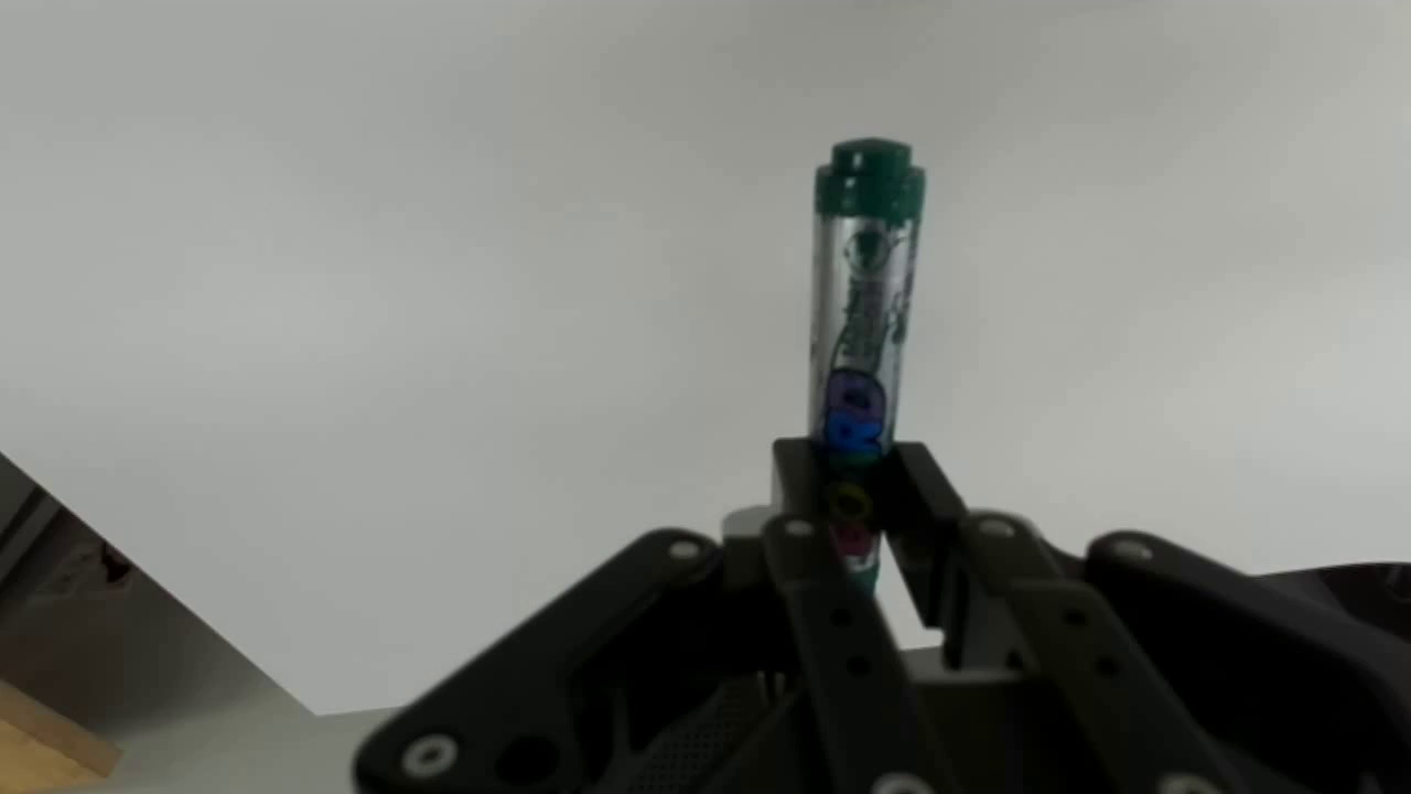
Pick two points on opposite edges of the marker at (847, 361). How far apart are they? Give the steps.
True size ≈ 1.7 cm
Edge pixels: (810, 358), (901, 366)
Apparent size = √((901 − 810)² + (366 − 358)²) = 91 px
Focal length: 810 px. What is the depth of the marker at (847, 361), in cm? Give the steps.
Depth = focal length × true size / apparent size = 810 × 1.7 / 91 = 15.1 cm
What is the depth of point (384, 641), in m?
0.520
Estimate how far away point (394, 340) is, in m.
0.359
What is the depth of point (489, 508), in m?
0.428
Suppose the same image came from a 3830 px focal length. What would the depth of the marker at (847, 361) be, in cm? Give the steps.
Depth = focal length × true size / apparent size = 3830 × 1.7 / 91 = 71.5 cm
